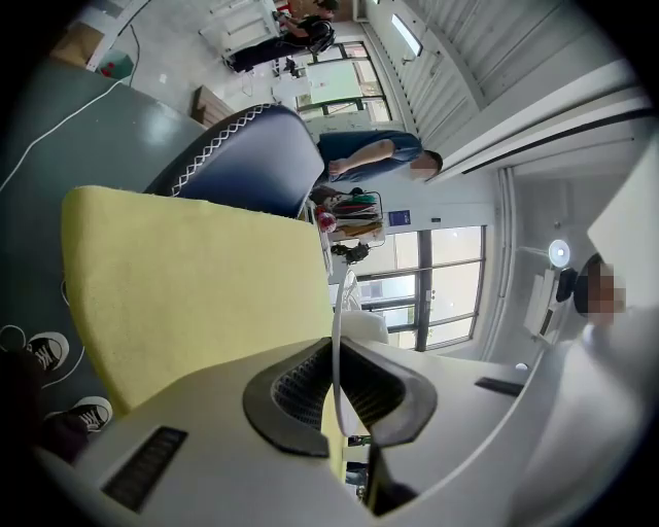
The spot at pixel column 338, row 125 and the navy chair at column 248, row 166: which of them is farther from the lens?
the spot at pixel column 338, row 125

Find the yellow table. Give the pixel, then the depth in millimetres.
column 186, row 279, 88 mm

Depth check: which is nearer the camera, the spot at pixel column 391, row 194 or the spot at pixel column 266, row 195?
the spot at pixel column 266, row 195

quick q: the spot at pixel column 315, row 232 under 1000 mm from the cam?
yep

